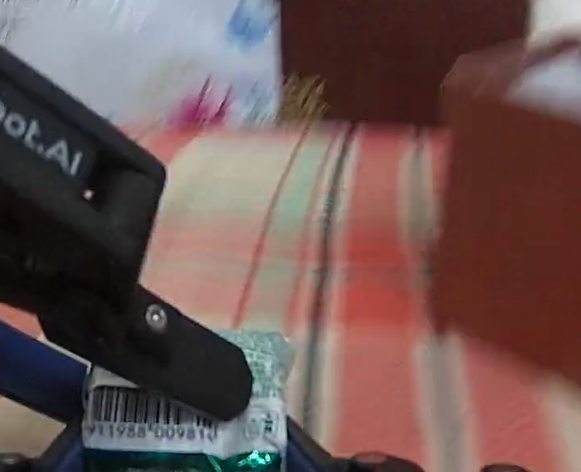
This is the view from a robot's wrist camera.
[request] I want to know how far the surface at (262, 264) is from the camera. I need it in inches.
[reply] Around 10.8 in.
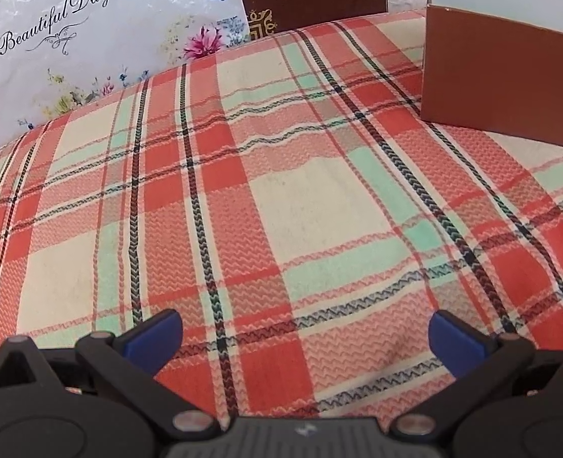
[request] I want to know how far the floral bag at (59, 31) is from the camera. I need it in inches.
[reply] Around 13.7 in.
